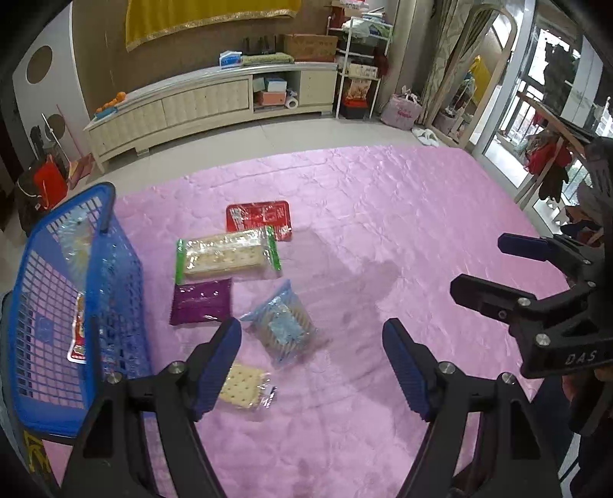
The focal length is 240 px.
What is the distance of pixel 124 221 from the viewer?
30.2 cm

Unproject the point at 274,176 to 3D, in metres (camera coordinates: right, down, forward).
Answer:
(-0.061, -0.136, 0.379)

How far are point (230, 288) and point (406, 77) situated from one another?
188.1cm

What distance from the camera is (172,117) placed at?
3.395ft

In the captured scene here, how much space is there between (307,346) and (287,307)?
0.05m

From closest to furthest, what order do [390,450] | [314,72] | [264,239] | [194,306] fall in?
[390,450], [194,306], [264,239], [314,72]

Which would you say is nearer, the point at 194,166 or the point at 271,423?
the point at 271,423

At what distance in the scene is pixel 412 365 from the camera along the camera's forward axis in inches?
3.00

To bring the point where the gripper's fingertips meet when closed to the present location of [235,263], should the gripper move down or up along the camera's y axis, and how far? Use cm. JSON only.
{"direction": "up", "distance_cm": 2.7}

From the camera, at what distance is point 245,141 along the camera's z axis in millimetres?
1195

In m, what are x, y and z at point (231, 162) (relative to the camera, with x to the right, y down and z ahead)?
(-0.398, -0.481, 1.080)

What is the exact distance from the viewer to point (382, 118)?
1.49 meters

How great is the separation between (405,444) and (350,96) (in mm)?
1757

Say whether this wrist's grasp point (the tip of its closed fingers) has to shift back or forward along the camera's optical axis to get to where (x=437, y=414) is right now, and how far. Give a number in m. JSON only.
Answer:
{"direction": "back", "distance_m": 0.080}

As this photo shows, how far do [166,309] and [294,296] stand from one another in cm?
15.6

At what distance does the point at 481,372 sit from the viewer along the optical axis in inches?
8.48

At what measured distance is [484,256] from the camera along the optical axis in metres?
0.32

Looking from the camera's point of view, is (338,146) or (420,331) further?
(338,146)

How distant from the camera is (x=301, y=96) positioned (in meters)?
1.28

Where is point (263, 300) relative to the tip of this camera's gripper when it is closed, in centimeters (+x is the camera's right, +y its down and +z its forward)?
(-5.2, 1.5, 12.6)

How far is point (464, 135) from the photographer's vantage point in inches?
53.18

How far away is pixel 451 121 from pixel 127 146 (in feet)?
8.36

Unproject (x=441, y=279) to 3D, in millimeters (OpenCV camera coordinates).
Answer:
(184, 31, 292)

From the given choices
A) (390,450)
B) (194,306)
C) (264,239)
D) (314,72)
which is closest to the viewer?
(390,450)

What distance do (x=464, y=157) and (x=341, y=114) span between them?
120.9 cm

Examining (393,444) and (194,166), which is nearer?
(393,444)

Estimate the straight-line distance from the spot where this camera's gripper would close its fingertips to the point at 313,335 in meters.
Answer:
0.12
